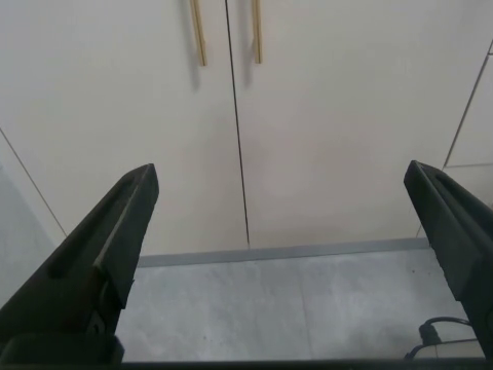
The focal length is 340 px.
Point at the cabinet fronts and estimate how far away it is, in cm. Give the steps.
Pixel: (342, 123)
Endpoints: (239, 123), (458, 123)
Apparent span = 458 - 239 = 219 px
Physical span ~ 40.6 cm
Distance from the camera = focal length * physical span / apparent span = 340 * 40.6 / 219 = 63.0 cm
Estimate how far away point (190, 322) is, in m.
0.797
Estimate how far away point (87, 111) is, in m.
0.563
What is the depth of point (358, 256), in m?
0.918
